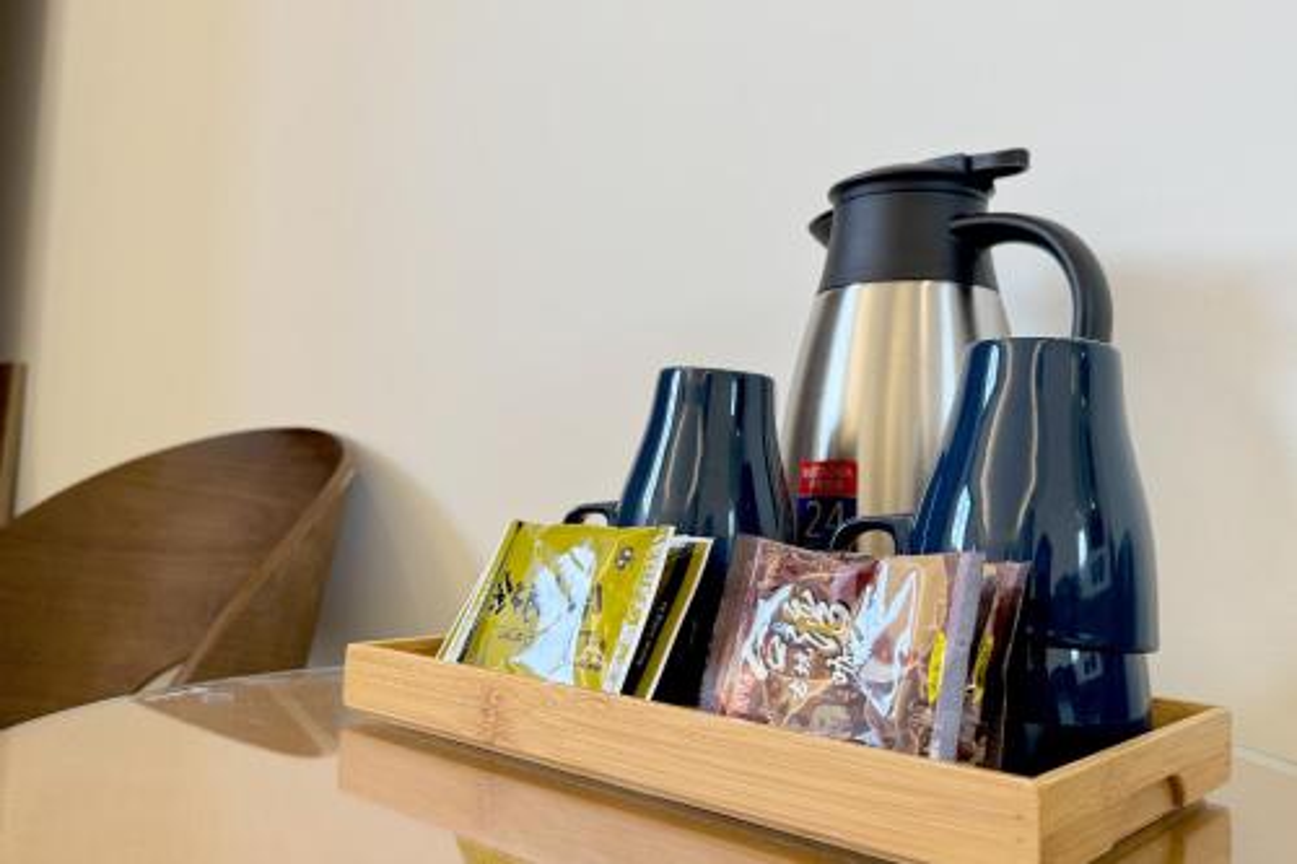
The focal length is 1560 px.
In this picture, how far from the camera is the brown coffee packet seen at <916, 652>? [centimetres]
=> 48.4 centimetres
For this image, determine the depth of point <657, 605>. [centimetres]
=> 54.9 centimetres
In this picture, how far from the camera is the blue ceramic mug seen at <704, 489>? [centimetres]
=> 58.9 centimetres
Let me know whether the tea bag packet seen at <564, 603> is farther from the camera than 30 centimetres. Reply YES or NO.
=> YES
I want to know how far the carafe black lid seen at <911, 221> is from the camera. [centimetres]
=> 61.5 centimetres
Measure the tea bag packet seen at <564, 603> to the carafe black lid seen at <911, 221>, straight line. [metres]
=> 0.203 metres
